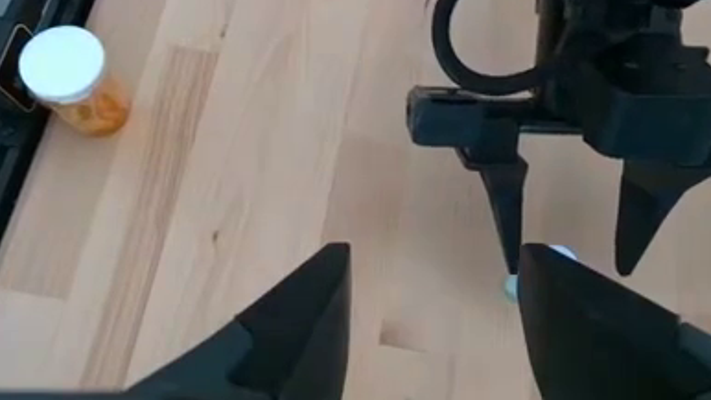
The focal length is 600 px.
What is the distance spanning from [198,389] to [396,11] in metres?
0.411

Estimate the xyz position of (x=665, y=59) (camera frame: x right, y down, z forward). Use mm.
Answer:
(127, -57, 240)

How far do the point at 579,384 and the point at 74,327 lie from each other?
13.47 inches

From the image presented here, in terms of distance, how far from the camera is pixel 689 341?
0.231 feet

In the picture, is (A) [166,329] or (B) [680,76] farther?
(A) [166,329]

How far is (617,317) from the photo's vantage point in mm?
76

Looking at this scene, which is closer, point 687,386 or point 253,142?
point 687,386

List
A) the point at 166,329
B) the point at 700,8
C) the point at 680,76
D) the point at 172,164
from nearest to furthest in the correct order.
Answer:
the point at 680,76
the point at 166,329
the point at 172,164
the point at 700,8

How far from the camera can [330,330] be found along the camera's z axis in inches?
3.52

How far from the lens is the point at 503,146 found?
0.283 metres

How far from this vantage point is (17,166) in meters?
0.384

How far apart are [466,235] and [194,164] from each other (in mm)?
183

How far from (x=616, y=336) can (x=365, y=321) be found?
1.001 ft

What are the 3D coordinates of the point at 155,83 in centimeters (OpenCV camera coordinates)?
(-13.6, -7.9, 40.7)

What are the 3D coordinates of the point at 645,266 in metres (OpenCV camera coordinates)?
(0.192, 0.044, 0.394)

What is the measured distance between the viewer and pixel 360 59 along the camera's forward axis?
16.67 inches

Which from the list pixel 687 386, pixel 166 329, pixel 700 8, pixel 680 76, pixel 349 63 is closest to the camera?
pixel 687 386

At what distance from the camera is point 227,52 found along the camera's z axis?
1.371ft

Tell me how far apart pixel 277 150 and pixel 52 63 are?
0.462ft

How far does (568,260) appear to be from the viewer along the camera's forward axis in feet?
0.322

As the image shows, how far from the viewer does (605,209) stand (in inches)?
15.90

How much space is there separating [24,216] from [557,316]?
37.1cm

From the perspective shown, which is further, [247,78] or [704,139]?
[247,78]
